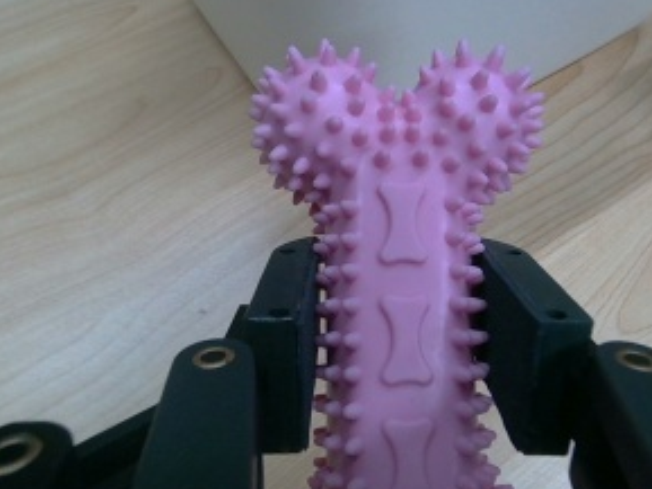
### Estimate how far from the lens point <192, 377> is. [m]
Somewhere near 0.066 meters.

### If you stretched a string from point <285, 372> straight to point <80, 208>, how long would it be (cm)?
Straight line: 18.5 centimeters.

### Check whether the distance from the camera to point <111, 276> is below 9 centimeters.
No

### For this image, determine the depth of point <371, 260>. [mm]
87 millimeters, roughly.

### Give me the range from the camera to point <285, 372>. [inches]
About 3.0 inches.

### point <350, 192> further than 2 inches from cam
Yes

